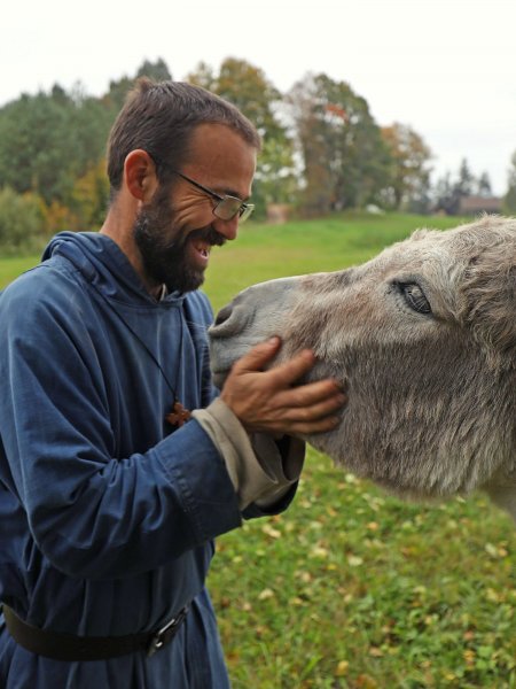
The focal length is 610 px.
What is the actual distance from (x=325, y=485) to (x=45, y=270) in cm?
503

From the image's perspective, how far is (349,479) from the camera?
6.43m

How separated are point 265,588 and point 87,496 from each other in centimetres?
346

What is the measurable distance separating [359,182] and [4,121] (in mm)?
25736

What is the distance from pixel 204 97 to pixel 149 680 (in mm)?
1879

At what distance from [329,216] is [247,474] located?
137ft

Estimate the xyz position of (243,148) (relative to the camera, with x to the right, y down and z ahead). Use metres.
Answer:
(-0.05, -0.64, 2.01)

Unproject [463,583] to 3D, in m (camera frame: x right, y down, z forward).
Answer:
(1.51, 1.76, 4.51)

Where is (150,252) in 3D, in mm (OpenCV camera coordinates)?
(-346, -298, 1981)

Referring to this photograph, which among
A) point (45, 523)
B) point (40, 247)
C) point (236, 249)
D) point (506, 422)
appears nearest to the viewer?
point (45, 523)

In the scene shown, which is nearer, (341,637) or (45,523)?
(45,523)

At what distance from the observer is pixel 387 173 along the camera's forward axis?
4344 cm

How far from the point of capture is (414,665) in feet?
12.7

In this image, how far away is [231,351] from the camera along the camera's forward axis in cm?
190

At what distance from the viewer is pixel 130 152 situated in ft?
6.56

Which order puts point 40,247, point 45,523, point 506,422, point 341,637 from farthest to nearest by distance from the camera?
point 40,247
point 341,637
point 506,422
point 45,523

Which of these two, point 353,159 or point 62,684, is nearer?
point 62,684

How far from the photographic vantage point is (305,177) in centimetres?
4256

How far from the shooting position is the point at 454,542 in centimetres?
508

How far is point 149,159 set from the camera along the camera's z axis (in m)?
1.96

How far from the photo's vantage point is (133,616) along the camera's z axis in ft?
6.02

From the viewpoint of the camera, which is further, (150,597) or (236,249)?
(236,249)

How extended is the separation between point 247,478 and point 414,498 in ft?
2.10
